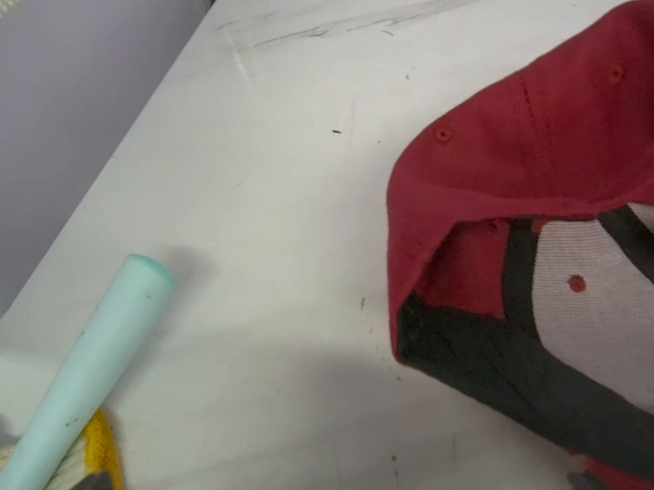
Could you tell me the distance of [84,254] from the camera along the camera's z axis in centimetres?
27.6

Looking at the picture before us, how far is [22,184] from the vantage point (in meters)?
0.302

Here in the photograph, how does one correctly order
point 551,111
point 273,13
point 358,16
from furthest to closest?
point 273,13 > point 358,16 > point 551,111

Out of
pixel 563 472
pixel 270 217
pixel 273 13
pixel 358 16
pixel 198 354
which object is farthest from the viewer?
pixel 273 13

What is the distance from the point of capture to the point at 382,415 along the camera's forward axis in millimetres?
189

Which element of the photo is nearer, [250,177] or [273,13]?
[250,177]

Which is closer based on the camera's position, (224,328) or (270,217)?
(224,328)

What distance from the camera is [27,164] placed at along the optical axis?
1.000 feet

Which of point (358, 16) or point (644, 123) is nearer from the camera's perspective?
point (644, 123)

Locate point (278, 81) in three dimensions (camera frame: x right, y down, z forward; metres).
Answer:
(-0.035, -0.113, 0.337)

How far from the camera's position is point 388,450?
181 millimetres

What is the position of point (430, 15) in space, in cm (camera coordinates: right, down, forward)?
(8.1, -16.7, 34.8)

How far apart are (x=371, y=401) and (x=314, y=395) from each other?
25mm

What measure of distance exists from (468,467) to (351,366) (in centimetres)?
6.1

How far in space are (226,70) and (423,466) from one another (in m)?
0.302

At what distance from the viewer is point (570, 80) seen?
0.181 meters

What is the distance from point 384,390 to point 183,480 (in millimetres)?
91

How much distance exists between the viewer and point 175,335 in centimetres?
23.1

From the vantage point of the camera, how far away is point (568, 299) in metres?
0.195

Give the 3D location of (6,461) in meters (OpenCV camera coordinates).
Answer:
(-0.130, 0.082, 0.189)

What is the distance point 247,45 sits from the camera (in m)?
0.374

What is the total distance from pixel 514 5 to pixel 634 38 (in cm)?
19.0

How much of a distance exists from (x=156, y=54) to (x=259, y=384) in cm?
32.0
